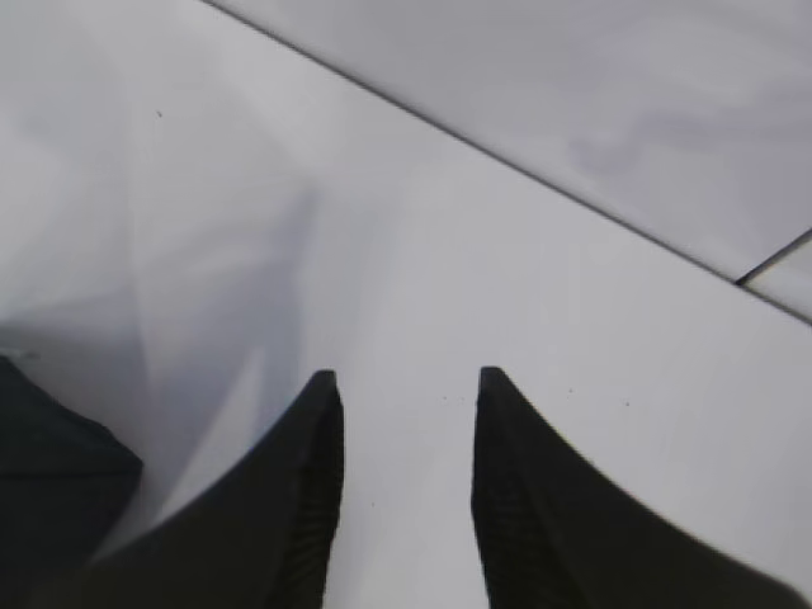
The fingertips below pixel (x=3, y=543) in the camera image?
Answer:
no
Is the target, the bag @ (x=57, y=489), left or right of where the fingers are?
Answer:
left
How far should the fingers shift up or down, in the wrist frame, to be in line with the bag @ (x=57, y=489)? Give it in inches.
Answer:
3.8 inches down
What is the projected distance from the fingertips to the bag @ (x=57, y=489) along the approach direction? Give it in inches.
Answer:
3.4 inches
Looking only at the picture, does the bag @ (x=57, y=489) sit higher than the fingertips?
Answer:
no
